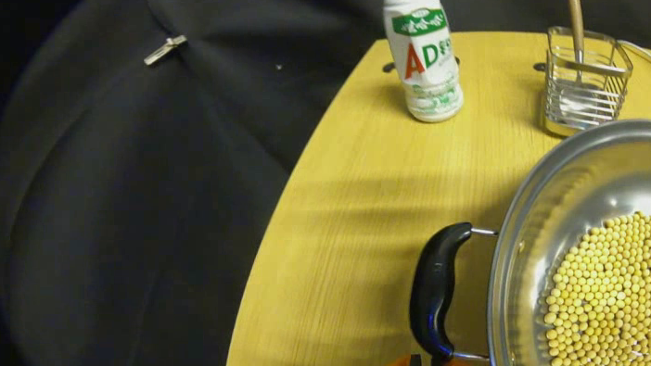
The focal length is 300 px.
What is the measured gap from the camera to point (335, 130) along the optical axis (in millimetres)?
354

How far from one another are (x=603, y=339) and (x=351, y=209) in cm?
23.4

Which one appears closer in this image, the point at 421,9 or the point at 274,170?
the point at 421,9

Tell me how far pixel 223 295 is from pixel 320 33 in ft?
2.112

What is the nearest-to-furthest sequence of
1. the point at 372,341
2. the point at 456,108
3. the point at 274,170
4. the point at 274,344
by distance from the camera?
the point at 372,341 → the point at 274,344 → the point at 456,108 → the point at 274,170

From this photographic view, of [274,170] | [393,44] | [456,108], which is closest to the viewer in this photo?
[393,44]

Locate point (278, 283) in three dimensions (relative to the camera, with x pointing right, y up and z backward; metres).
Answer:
(-0.045, -0.093, -0.245)

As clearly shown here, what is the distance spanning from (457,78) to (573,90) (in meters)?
0.116

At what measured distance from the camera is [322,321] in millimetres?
207

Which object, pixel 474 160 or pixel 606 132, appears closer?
pixel 606 132

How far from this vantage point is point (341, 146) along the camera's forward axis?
12.95 inches

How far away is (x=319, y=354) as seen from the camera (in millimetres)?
190

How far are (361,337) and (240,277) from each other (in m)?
0.520

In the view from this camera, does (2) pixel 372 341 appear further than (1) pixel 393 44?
No

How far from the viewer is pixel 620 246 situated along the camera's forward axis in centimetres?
13.0

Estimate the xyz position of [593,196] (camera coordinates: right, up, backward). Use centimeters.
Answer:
(18.4, -0.4, -14.8)

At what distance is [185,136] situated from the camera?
0.533 metres

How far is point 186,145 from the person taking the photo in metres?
0.539

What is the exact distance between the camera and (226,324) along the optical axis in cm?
58.3

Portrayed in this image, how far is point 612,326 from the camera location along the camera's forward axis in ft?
0.336

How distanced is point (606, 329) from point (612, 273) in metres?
0.047

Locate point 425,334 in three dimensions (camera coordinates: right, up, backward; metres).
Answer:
(0.040, -0.077, -0.113)

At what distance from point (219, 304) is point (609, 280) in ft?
2.199
